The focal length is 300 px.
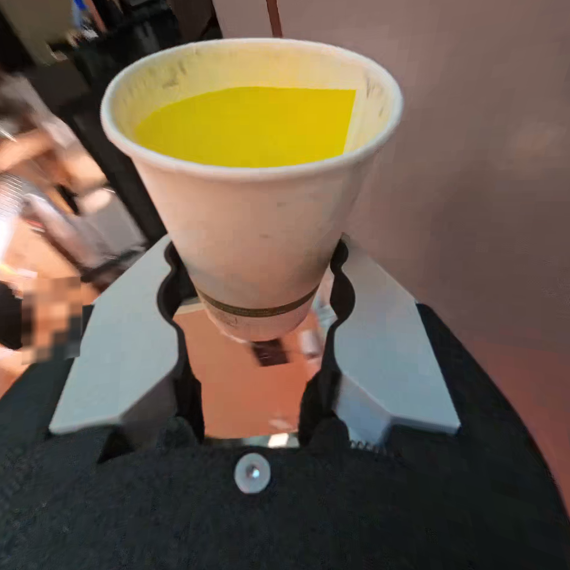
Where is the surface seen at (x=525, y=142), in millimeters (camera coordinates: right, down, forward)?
(112, -68, 148)

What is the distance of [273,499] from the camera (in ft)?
0.164

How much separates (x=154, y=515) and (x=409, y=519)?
0.038 m

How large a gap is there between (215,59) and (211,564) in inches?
5.47

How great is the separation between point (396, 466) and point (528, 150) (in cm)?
16.3

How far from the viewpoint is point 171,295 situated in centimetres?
9.7

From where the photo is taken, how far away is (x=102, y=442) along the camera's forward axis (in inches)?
2.25

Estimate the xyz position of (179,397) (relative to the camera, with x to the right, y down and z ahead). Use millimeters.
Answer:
(-25, 26, 72)

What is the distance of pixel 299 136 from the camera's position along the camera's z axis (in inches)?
4.72

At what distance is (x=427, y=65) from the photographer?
0.166 m

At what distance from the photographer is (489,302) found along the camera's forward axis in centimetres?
22.7

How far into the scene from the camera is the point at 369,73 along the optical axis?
0.094 metres

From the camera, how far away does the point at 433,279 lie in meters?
0.267

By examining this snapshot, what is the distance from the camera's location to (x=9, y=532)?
0.046 meters

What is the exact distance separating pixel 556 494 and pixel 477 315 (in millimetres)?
212

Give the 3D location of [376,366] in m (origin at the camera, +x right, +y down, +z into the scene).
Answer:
(0.021, 0.018, 0.076)
